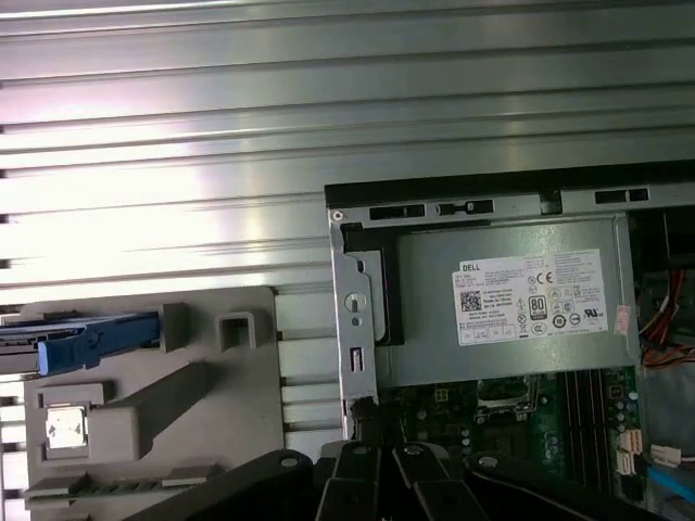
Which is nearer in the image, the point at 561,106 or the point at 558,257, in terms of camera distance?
the point at 558,257

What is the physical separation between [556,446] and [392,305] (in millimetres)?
247

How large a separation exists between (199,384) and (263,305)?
0.268 ft

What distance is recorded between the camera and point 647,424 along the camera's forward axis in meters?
0.366

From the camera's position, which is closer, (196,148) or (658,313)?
(658,313)

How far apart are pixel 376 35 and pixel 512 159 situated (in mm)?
163

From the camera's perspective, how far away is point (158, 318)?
0.327m

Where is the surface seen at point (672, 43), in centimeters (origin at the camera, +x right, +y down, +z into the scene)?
(29.1, -19.9, 38.1)

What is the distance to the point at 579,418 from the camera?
35.1cm

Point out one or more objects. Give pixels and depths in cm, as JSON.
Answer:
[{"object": "disk", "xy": [81, 340], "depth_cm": 23.0}, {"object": "grey plastic fixture", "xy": [251, 435], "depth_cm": 36.1}]

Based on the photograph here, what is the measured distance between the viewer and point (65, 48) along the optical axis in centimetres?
37.7

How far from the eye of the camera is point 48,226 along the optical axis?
14.63 inches

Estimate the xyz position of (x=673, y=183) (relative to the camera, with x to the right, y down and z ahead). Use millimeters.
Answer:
(161, -40, 209)

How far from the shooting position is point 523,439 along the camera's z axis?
35.2cm

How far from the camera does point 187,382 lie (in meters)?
0.325

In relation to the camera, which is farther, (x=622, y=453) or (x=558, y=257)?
(x=622, y=453)

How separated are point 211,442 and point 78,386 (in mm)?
117

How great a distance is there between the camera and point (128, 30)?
0.378m
